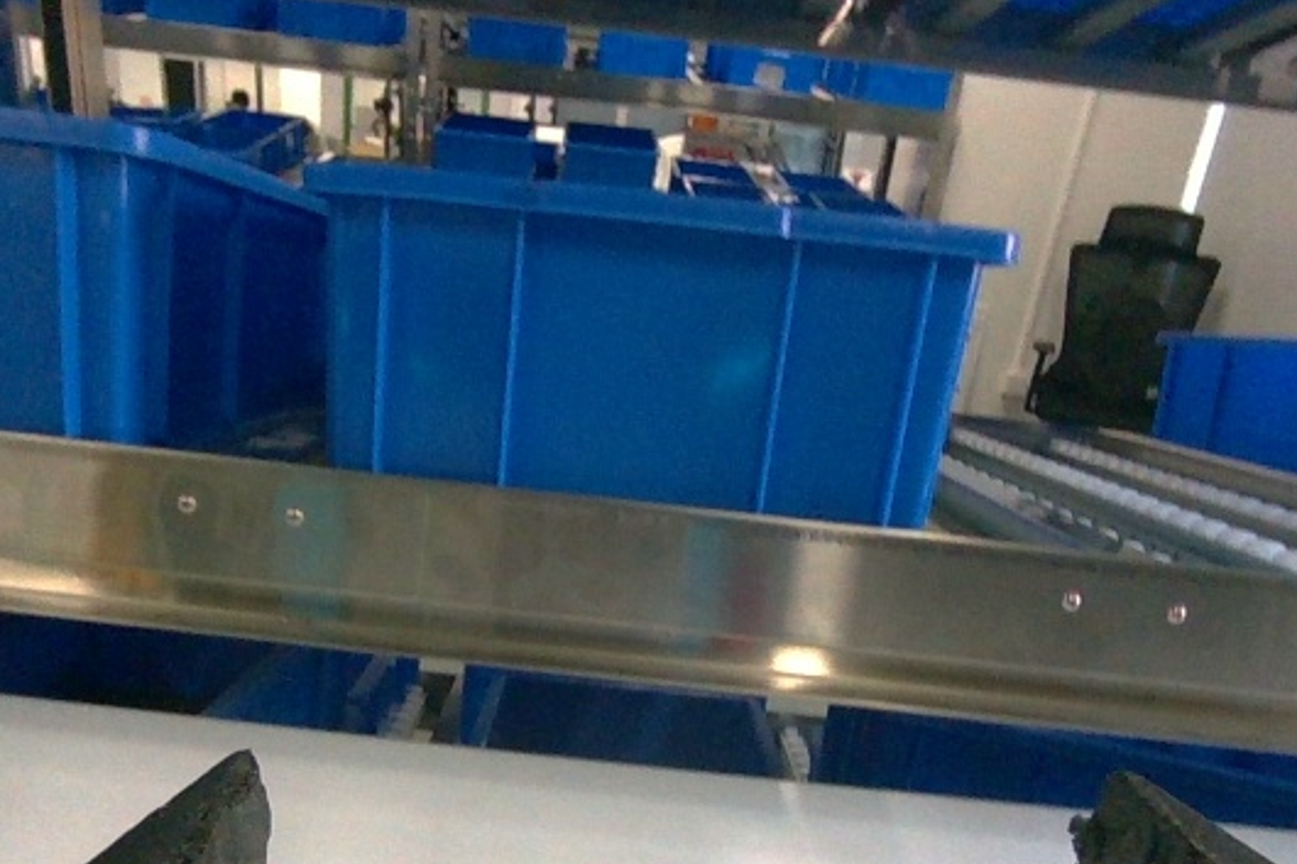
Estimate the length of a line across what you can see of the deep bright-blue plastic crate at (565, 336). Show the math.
Real span ≈ 31.2 cm
Endpoints: (333, 311), (954, 379)
Apparent span = √((954 - 333)² + (379 - 311)²) = 625 px
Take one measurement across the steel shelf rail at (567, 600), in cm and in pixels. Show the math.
Real span ≈ 9.7 cm
Endpoints: (560, 670), (579, 497)
Apparent span = √((579 - 560)² + (670 - 497)²) = 174 px
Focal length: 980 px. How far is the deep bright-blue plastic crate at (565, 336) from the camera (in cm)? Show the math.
Distance from the camera = focal length · real span / apparent span = 980 · 31.2 / 625 = 48.9 cm
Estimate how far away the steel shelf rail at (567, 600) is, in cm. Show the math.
Distance from the camera = focal length · real span / apparent span = 980 · 9.7 / 174 = 54.6 cm
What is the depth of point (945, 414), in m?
0.495
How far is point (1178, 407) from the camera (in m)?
1.242
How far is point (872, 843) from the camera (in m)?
0.553
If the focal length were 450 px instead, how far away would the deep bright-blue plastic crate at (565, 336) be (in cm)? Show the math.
Distance from the camera = focal length · real span / apparent span = 450 · 31.2 / 625 = 22.5 cm
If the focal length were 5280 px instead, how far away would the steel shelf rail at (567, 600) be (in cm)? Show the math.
Distance from the camera = focal length · real span / apparent span = 5280 · 9.7 / 174 = 294.3 cm
